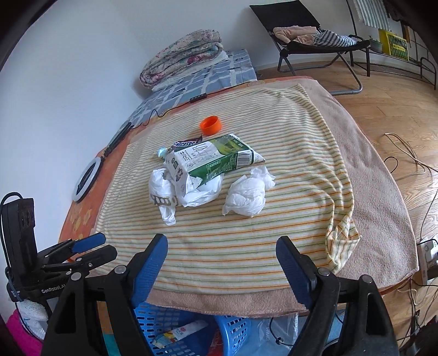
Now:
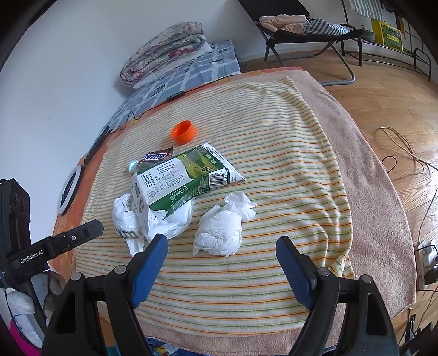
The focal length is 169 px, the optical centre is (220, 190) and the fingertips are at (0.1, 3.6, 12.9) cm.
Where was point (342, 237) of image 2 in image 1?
[345, 203]
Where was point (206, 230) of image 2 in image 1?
[237, 191]
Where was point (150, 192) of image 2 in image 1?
[188, 163]
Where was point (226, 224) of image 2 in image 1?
[253, 186]
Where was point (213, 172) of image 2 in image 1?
[241, 151]
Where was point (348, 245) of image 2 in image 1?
[351, 208]
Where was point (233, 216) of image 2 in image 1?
[258, 181]
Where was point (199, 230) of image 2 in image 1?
[230, 193]
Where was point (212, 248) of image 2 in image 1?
[241, 206]
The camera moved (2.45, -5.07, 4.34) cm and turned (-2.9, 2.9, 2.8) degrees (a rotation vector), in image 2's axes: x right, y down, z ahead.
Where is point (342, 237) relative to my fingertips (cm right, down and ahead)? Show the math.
Match in image 1: (345, 203)
Lens distortion: too large to triangulate
Estimated depth ≈ 13.8 cm
Right of the camera ≈ 12.9 cm
Down from the camera ≈ 4.9 cm
Offset = (right, down, depth) − fingertips = (12.9, 4.9, 13.8) − (0.1, 3.6, 12.9) = (12.8, 1.3, 0.9) cm
Would closing now pinch that exact spot? no
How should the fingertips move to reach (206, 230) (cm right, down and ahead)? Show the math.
Match in image 1: (237, 191)
Lens distortion: small
With the camera's turn undone = (237, 191) rotated by (2.9, -2.9, -2.8) degrees = (228, 182)
Parallax in y = 182 − 230 = -48 px
Pixels from centre = 182 − 190 = -8 px
Depth = (focal length × move down − pixels from centre × move ahead) ÷ parallax = (169 × (-5.07) − (-8) × 4.34) ÷ (-48) = (-856.83 − (-34.72)) ÷ (-48) = -822.11 ÷ (-48) = 17.1 cm
Right of the camera = (x − centre x) × depth ÷ focal length = (206 − 220) × 17.1 ÷ 169 = -1.4 cm
Down from the camera = (y − centre y) × depth ÷ focal length = (230 − 190) × 17.1 ÷ 169 = 4.0 cm
Offset = (right, down, depth) − fingertips = (-1.4, 4.0, 17.1) − (0.1, 3.6, 12.9) = (-1.5, 0.4, 4.2) cm
Would closing now pinch that exact spot? no
